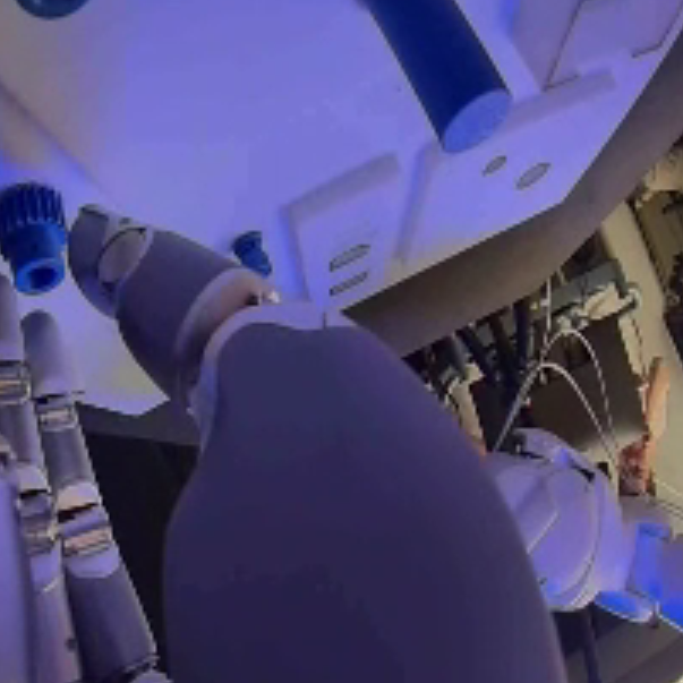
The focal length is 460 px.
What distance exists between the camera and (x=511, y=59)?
174mm

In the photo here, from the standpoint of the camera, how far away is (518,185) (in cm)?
28.4

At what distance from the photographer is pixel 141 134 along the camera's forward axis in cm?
11.9

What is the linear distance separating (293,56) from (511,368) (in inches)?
32.21

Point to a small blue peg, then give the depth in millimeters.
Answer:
(28, 229), 106 millimeters

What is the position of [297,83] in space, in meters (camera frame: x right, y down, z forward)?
(-0.010, -0.064, 0.137)

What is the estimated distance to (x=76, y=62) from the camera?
0.088m

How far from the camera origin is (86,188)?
0.123 metres

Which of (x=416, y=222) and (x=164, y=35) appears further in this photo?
(x=416, y=222)

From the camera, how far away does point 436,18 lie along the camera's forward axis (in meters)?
0.090

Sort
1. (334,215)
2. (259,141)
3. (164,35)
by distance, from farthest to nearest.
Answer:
(334,215) > (259,141) > (164,35)

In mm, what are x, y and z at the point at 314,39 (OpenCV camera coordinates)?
(-3, -69, 124)

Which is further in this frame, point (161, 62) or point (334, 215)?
point (334, 215)

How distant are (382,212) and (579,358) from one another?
147.8 centimetres

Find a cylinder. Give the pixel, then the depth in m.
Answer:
(436,39), 0.089 m

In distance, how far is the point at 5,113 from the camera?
86 mm

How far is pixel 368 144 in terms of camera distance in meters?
0.186

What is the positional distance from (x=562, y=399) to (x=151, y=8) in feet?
5.036

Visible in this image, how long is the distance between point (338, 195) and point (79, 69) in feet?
0.408
